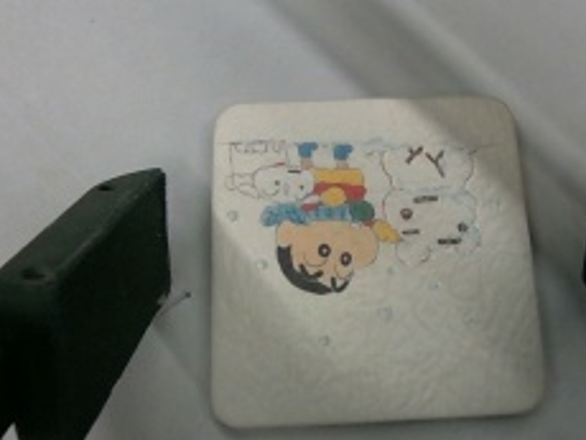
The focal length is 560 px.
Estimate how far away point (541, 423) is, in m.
0.099
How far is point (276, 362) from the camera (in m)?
0.096
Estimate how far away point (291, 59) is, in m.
0.116
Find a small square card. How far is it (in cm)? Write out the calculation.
Location: (375, 263)
Opposite edges: (364, 101), (379, 421)
Span in the image = sqrt((379 - 364)^2 + (421 - 101)^2) = 320 px
True span ≈ 5.8 cm
Depth = focal length * true span / span in the image = 560 * 5.8 / 320 = 10.2 cm
